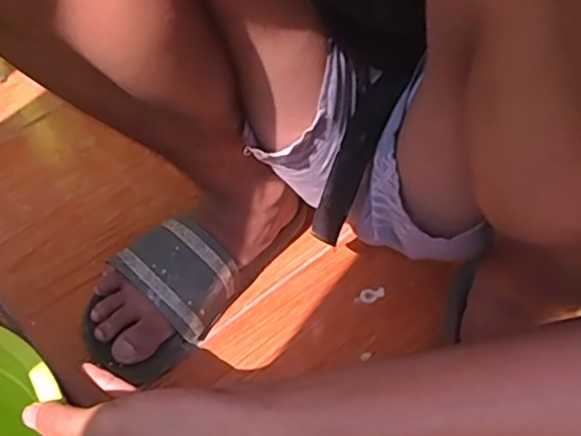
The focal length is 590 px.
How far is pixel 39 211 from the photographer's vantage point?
25.41 inches

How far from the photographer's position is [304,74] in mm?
361

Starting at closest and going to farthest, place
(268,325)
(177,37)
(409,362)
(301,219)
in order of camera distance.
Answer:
(177,37) < (409,362) < (268,325) < (301,219)

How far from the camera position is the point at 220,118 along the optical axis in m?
0.39

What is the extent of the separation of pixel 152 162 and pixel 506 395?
20.28 inches

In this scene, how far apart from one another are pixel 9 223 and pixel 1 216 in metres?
0.01

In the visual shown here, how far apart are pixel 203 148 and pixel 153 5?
16.1 centimetres

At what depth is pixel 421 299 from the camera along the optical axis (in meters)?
0.57

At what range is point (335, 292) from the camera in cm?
58.1

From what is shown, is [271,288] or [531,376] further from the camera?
[271,288]

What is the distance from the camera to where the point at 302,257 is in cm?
60.9

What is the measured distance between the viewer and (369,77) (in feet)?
1.39

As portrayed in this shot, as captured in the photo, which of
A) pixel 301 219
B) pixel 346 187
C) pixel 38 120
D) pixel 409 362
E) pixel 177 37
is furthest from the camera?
pixel 38 120

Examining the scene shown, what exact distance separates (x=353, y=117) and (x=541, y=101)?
253mm

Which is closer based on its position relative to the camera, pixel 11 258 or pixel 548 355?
pixel 548 355

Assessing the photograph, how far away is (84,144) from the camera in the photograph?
2.356ft

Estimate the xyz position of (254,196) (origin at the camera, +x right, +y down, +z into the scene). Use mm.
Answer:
(-32, -16, 509)

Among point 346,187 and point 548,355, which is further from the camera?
point 346,187

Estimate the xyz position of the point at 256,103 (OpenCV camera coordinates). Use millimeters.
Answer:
(-23, -68, 379)

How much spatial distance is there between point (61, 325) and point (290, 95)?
1.034 ft

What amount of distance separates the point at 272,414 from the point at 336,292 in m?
0.30

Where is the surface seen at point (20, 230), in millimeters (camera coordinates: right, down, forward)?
(-296, 13, 622)

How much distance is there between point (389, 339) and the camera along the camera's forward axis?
54.3cm
